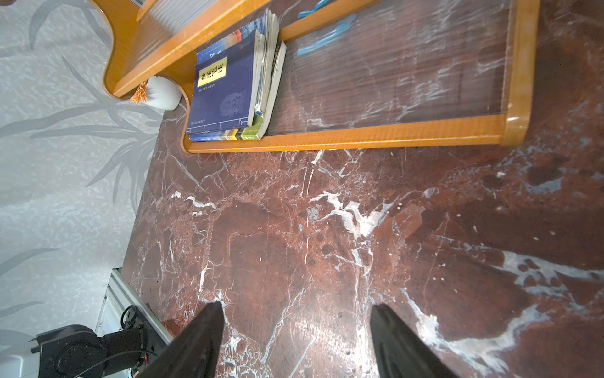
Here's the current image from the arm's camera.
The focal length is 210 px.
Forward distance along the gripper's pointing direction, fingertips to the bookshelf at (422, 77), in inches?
7.1 in

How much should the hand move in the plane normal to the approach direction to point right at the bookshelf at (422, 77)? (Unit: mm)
right: 127 mm, up: 87 mm

